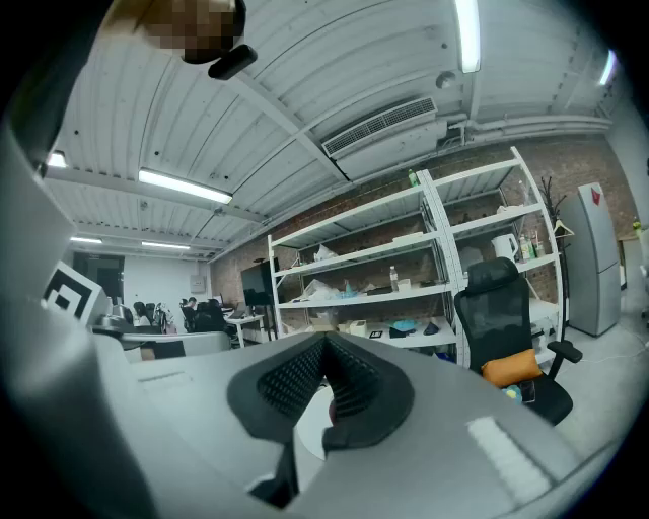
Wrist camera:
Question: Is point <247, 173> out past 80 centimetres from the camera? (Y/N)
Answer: Y.

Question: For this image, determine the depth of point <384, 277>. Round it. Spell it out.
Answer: One hundred eighty-one centimetres.

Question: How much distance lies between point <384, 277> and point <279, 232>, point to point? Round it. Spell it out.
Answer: Two hundred eight centimetres.

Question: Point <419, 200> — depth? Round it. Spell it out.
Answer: One hundred thirty-four centimetres.

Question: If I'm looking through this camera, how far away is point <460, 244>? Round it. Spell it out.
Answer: One hundred thirty-three centimetres.

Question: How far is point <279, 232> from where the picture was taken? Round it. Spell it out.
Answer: Two hundred eighty-nine centimetres.

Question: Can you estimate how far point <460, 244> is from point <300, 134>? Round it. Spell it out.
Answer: One hundred ninety-nine centimetres.

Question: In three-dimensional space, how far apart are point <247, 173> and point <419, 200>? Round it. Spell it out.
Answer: Two hundred twelve centimetres.

